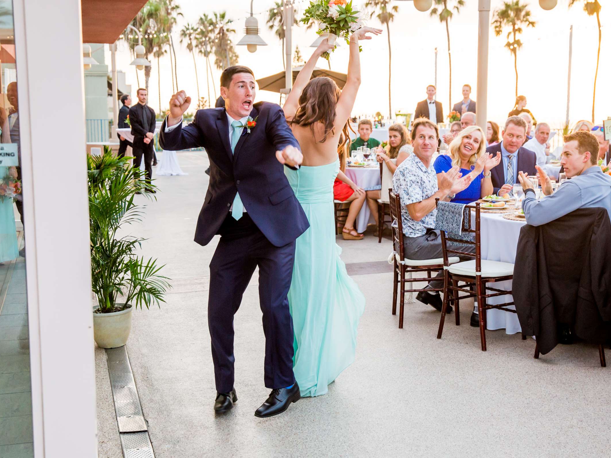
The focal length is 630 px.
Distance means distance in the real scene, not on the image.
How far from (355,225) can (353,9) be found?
5119mm

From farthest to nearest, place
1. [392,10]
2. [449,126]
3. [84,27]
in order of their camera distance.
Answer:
[392,10], [449,126], [84,27]

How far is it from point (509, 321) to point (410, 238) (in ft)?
2.92

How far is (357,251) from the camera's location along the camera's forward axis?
23.7 ft

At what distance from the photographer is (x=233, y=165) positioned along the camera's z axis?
295 cm

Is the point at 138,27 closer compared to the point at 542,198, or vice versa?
the point at 542,198

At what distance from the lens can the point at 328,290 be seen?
3.30m

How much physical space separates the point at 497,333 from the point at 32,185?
355 centimetres

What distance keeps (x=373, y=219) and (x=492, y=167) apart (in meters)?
3.45

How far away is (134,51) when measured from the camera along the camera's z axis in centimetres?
1860

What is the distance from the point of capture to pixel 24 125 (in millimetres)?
1678

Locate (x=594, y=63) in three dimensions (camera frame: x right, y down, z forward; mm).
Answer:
(11027, -6295, 24249)

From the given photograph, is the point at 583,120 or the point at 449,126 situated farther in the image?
the point at 449,126

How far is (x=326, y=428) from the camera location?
3.02m

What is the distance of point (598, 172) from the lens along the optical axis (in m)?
3.75

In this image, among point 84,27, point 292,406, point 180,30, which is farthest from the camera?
point 180,30

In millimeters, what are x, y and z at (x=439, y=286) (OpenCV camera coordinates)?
(1051, 450, 4965)

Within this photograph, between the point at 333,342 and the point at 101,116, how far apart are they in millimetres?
18055

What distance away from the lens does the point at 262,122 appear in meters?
2.95

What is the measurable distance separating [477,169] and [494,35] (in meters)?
30.5

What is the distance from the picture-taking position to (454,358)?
392cm

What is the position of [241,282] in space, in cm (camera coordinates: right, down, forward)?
(-32, 27, 314)
